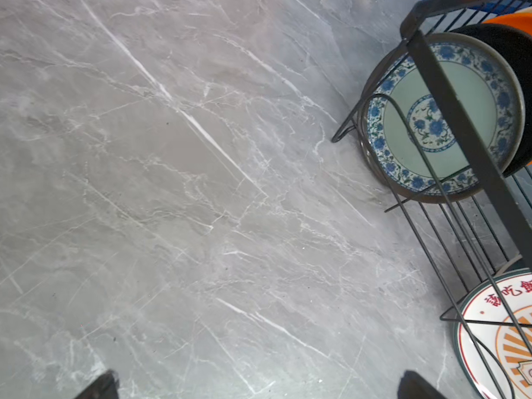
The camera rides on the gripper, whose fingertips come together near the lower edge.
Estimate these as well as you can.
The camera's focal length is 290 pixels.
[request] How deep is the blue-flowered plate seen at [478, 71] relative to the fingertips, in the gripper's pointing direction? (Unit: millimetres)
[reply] 202 mm
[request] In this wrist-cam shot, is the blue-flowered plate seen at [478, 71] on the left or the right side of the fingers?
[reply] right
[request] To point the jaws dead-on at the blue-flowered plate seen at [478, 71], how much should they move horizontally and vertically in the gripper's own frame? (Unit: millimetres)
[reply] right by 184 mm, up by 86 mm
